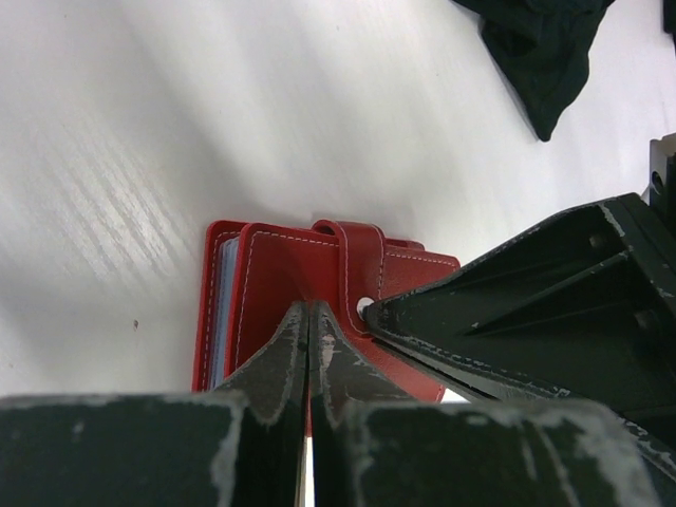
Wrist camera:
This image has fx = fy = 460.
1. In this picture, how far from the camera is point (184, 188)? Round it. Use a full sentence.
The z-distance from the camera to point (184, 188) is 6 inches.
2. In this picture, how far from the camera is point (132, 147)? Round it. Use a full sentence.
The z-distance from the camera to point (132, 147) is 5 inches.
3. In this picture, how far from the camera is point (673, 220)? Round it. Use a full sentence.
The z-distance from the camera to point (673, 220) is 5 inches.
